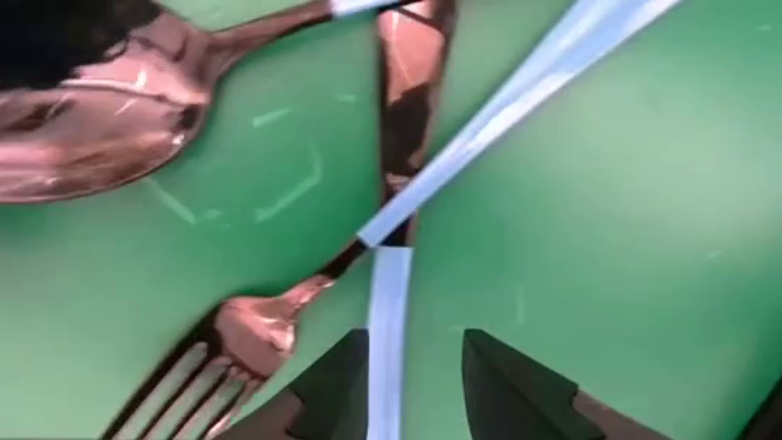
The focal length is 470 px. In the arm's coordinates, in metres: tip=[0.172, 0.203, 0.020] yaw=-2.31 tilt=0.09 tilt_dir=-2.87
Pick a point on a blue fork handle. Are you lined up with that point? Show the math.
Blue fork handle: pixel (384, 364)
Going straight down, the gripper lands at: (405, 299)
Error right in the picture ≈ -0.005 m
Error up in the picture ≈ -0.020 m
Picture right, in the arm's axes = (cos(yaw), sin(yaw)) = (cos(-2.31), sin(-2.31)) = (-0.674, -0.739)
Picture up, in the arm's axes = (-sin(yaw), cos(yaw)) = (0.739, -0.674)
Move = error right × picture right + error up × picture up = -0.005 × (-0.674, -0.739) + (-0.020) × (0.739, -0.674) = (-0.011, 0.017) m
Goal = tip + move = (0.172, 0.203) + (-0.011, 0.017) = (0.161, 0.220) m
Distance to move = √((-0.011)² + 0.017²) = 0.02025 m
Lined up (within 0.02 m)? 0.02025 ≥ 0.02, so no
